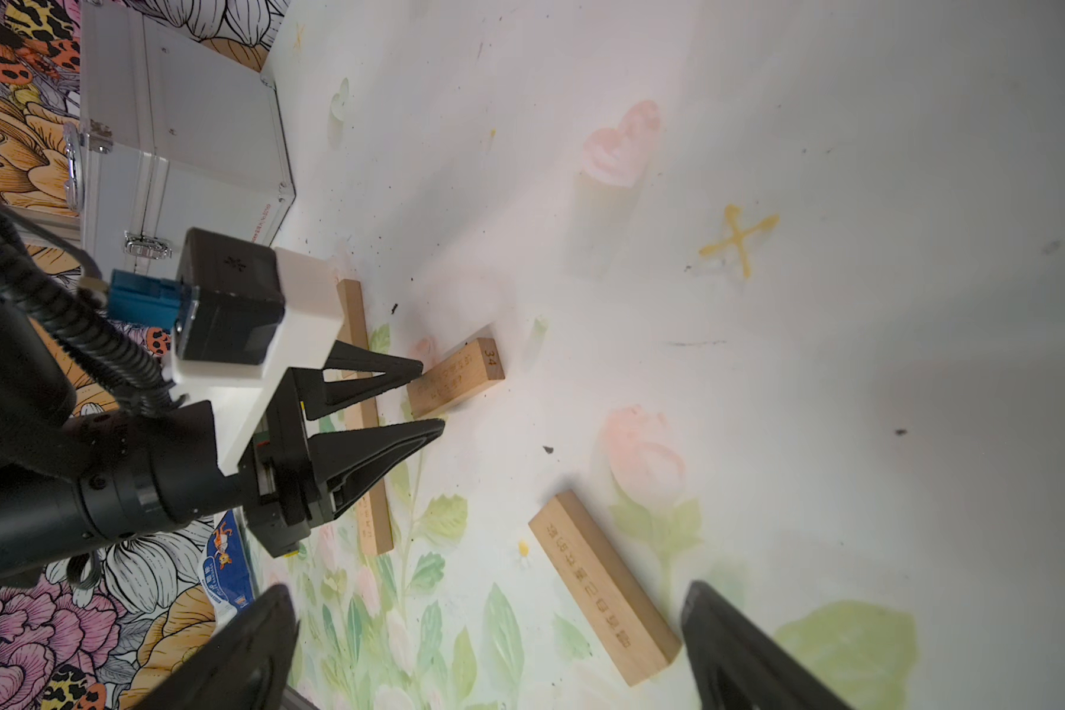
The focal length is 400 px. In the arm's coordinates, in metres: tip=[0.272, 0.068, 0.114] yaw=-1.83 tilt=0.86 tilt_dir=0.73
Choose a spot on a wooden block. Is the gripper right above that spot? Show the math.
Wooden block: at (641, 642)
Going straight down, the gripper lands at: (663, 491)
Error right in the image ≈ -0.003 m
Error up in the image ≈ -0.057 m
Image right, in the arm's axes = (cos(yaw), sin(yaw)) = (cos(-1.83), sin(-1.83)) = (-0.256, -0.967)
Image up, in the arm's axes = (-sin(yaw), cos(yaw)) = (0.967, -0.256)
Move = error right × image right + error up × image up = -0.003 × (-0.256, -0.967) + (-0.057) × (0.967, -0.256) = (-0.054, 0.017) m
New position = tip + move = (0.272, 0.068) + (-0.054, 0.017) = (0.218, 0.085) m
Distance to move = √((-0.054)² + 0.017²) = 0.057 m
Lined up (within 0.02 m)? 0.057 ≥ 0.02, so no
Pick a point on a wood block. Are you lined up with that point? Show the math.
Wood block: at (368, 511)
Going straight down, the gripper lands at: (663, 491)
Error right in the image ≈ -0.219 m
Error up in the image ≈ -0.061 m
Image right, in the arm's axes = (cos(yaw), sin(yaw)) = (cos(-1.83), sin(-1.83)) = (-0.256, -0.967)
Image up, in the arm's axes = (-sin(yaw), cos(yaw)) = (0.967, -0.256)
Move = error right × image right + error up × image up = -0.219 × (-0.256, -0.967) + (-0.061) × (0.967, -0.256) = (-0.003, 0.227) m
New position = tip + move = (0.272, 0.068) + (-0.003, 0.227) = (0.269, 0.295) m
Distance to move = √((-0.003)² + 0.227²) = 0.227 m
Lined up (within 0.02 m)? 0.227 ≥ 0.02, so no
